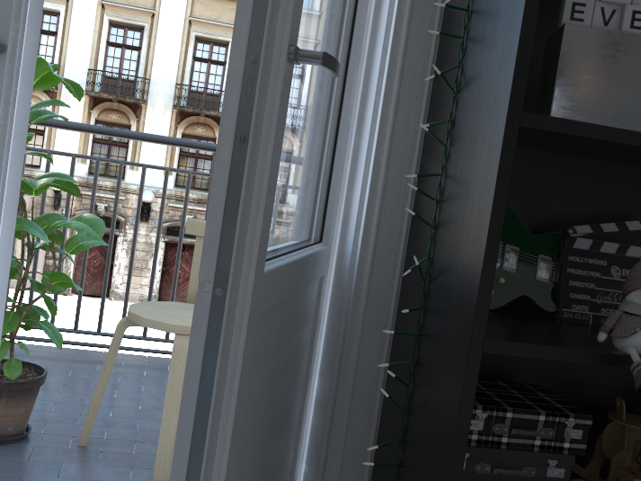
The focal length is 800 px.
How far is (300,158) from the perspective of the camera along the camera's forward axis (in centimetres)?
116

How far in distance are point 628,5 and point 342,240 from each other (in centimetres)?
64

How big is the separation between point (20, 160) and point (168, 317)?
1.03 m

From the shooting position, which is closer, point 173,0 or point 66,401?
point 66,401

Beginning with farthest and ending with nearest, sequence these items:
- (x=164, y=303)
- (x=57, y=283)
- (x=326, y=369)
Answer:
(x=164, y=303)
(x=57, y=283)
(x=326, y=369)

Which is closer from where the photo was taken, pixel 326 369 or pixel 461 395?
pixel 461 395

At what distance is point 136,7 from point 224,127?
76.0 feet

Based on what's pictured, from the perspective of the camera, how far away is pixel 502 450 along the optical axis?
3.88 feet

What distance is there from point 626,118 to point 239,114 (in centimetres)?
55

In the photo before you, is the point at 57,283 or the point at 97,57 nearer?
the point at 57,283

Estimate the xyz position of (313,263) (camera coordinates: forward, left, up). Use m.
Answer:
(1.33, 0.01, -0.04)

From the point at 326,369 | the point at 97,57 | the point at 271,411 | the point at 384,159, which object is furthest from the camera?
the point at 97,57

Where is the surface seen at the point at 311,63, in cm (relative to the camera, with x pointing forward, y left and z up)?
(93, 1, 21)

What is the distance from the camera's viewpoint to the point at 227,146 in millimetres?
956

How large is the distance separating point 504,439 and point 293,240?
43 centimetres

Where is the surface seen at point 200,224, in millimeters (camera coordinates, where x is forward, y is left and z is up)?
(2735, 412, 56)

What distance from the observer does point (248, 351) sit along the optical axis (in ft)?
3.16

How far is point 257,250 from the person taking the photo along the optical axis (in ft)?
3.04

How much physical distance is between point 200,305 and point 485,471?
0.52m

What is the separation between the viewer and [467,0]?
1.23 m

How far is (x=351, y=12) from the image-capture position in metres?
1.39

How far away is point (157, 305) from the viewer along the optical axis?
2582 millimetres

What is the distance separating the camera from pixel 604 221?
1427mm
